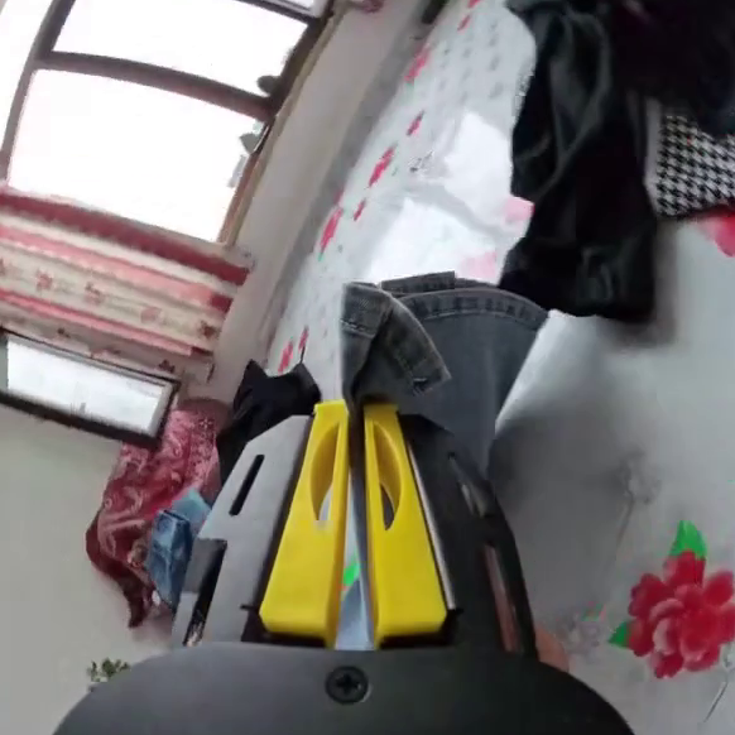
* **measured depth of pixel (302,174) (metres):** 1.49
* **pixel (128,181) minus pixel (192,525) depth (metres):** 0.64
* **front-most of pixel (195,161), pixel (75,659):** pixel (75,659)
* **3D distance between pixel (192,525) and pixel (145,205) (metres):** 1.66
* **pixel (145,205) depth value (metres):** 1.58
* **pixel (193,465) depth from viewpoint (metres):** 1.63
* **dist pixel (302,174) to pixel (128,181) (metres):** 0.96
